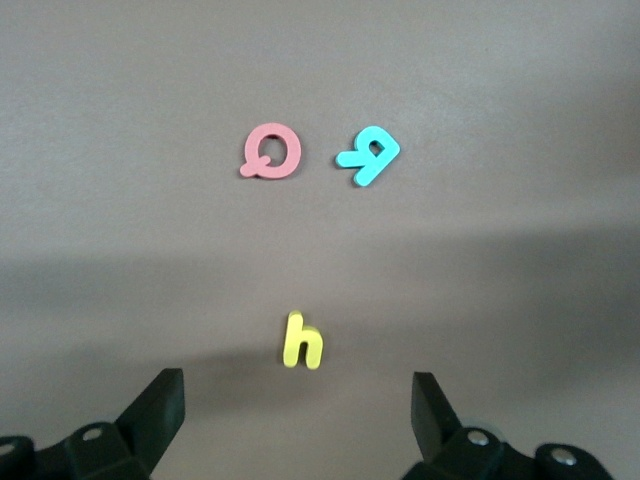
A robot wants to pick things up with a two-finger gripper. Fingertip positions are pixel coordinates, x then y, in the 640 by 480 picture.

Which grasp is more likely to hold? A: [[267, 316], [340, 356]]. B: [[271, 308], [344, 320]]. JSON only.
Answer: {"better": "A", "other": "slips"}

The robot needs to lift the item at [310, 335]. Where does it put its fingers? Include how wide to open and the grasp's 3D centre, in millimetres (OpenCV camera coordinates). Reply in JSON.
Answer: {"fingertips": [[267, 334], [338, 343]], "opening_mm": 46, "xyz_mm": [-12, 60, 245]}

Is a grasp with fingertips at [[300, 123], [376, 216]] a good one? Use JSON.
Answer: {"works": false, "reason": "blocked"}

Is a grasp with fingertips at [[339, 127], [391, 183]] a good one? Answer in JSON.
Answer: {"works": true}

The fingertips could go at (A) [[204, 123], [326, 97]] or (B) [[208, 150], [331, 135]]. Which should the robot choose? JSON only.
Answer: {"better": "B", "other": "misses"}

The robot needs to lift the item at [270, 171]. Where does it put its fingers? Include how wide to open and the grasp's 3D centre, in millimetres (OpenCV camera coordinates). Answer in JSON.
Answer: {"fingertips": [[223, 149], [316, 154]], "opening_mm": 55, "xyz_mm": [-31, -55, 231]}

